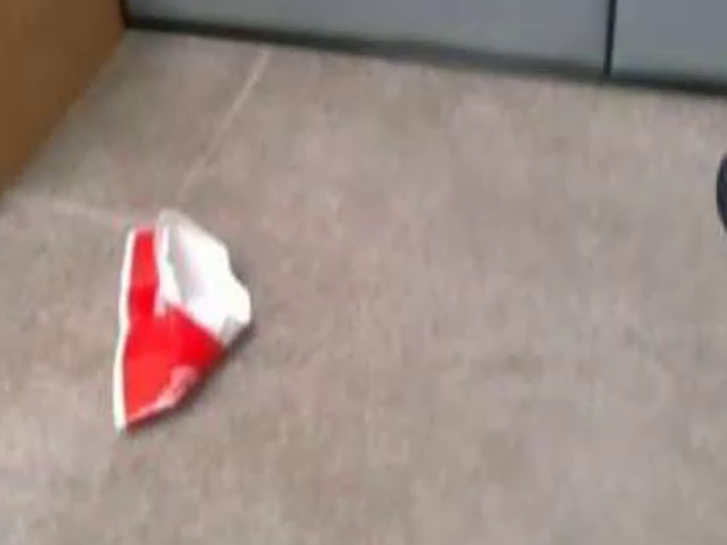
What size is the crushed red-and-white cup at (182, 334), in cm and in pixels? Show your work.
Actual size: about 14.2 cm
Edge pixels: (177, 402), (192, 220)
Size in pixels = sqrt((192 - 177)^2 + (402 - 220)^2) = 183 px
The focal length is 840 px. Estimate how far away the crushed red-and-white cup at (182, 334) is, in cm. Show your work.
Depth = focal length * actual size / size in pixels = 840 * 14.2 / 183 = 65.2 cm
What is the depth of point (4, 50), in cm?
85.8
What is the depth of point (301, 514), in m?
0.567
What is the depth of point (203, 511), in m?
0.580
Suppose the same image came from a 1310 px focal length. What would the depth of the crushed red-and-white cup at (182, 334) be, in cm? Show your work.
Depth = focal length * actual size / size in pixels = 1310 * 14.2 / 183 = 101.7 cm
